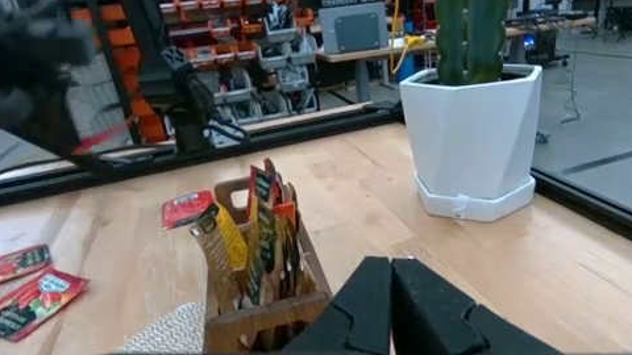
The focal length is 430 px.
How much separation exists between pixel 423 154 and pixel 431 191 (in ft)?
0.135

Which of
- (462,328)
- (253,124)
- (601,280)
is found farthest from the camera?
(253,124)

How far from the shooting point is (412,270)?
0.091 m

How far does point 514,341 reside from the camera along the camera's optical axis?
0.059 meters

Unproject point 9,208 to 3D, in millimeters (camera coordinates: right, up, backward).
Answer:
(-438, -45, -639)

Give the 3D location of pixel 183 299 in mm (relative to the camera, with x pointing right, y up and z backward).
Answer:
(-117, -109, -384)

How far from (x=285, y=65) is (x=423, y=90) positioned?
191.0cm

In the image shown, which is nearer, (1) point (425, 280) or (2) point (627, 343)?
(1) point (425, 280)

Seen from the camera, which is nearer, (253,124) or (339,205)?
(339,205)

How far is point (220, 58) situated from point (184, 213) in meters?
1.820

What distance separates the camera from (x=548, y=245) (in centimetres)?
37.9

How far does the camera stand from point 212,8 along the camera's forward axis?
84.55 inches

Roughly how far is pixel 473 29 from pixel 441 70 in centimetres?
5.2

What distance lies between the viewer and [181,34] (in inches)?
85.68

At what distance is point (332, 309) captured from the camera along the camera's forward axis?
0.072 m

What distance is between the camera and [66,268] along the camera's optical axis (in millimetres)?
460

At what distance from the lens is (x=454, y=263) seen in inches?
14.73

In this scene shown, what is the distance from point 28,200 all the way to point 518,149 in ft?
2.236

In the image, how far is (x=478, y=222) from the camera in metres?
0.432

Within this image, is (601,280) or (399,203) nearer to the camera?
(601,280)

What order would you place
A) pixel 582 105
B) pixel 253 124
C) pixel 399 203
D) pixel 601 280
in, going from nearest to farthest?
1. pixel 601 280
2. pixel 399 203
3. pixel 253 124
4. pixel 582 105

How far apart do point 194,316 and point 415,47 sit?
7.256 ft

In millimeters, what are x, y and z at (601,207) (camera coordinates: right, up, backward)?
(280, -29, -396)
